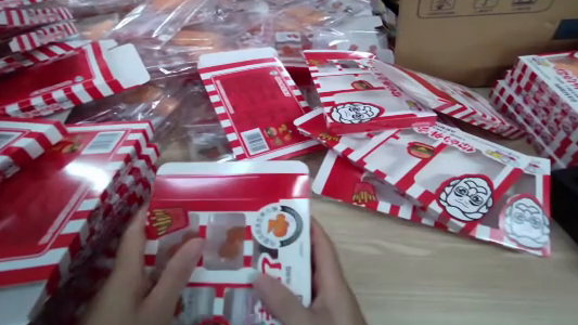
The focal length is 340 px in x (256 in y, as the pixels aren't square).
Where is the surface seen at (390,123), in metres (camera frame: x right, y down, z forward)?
(0.122, -0.061, 0.407)

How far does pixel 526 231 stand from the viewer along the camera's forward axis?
0.373 m

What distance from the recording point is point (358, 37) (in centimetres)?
57.6

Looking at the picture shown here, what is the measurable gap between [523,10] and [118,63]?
579mm

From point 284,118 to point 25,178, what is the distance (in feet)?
0.927

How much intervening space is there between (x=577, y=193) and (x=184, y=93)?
53.7cm

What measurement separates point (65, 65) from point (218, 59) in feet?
0.691

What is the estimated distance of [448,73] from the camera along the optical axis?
1.755ft

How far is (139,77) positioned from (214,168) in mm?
244

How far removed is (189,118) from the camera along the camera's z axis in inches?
21.75

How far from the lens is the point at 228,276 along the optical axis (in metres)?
0.295

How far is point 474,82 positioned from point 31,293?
0.618 metres

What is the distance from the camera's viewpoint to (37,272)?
0.812 ft

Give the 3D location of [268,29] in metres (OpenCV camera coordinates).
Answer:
(-0.044, -0.340, 0.612)

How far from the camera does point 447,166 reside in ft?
1.301

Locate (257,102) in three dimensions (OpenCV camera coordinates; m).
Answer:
(-0.046, -0.111, 0.477)

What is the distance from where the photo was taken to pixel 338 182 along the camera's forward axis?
1.358 feet

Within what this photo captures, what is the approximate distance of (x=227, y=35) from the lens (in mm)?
531
